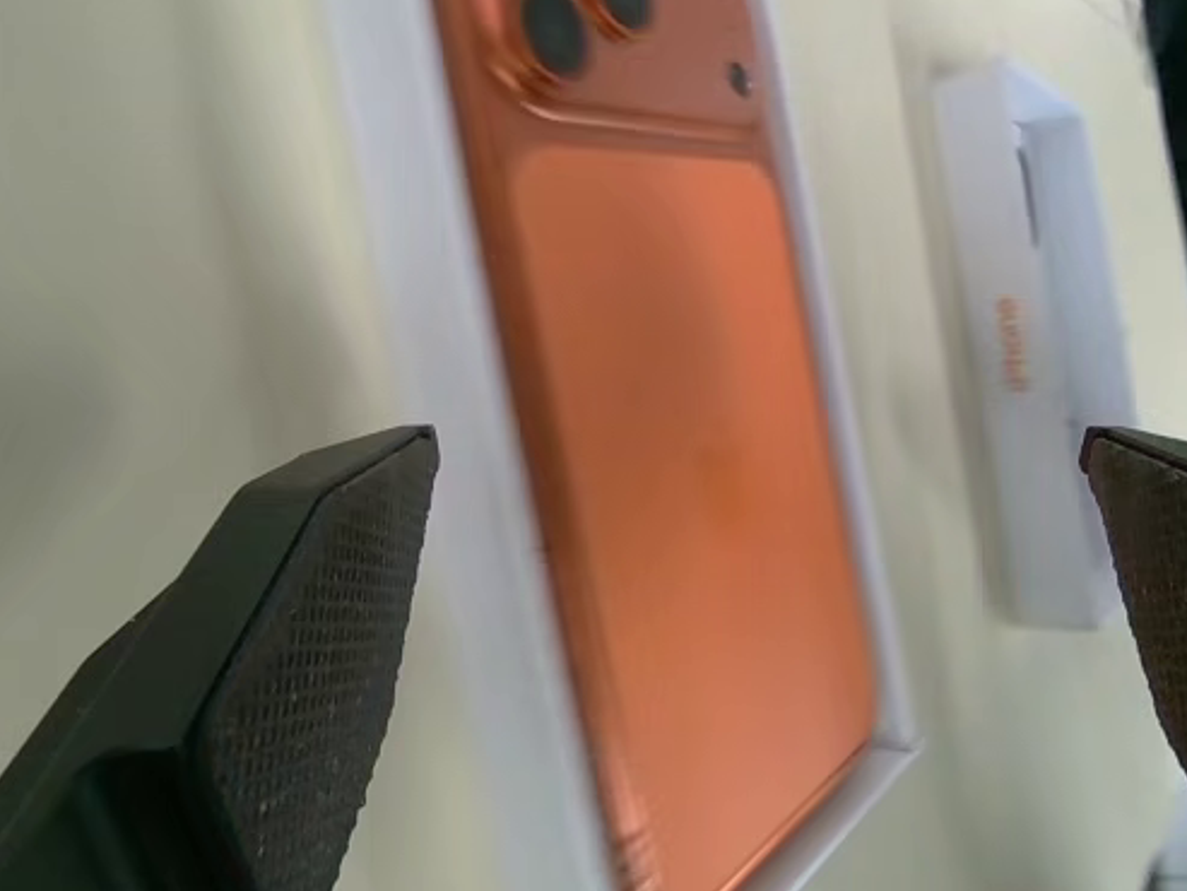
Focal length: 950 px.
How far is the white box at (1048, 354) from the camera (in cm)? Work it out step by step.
Physical size ≈ 18.2 cm
Edge pixels: (1005, 64), (1090, 626)
Size in pixels = √((1090 - 1005)² + (626 - 64)²) = 568 px
Distance from the camera = focal length × physical size / size in pixels = 950 × 18.2 / 568 = 30.4 cm
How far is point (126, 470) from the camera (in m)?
0.097
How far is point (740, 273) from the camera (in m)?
0.168
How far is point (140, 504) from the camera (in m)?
0.098
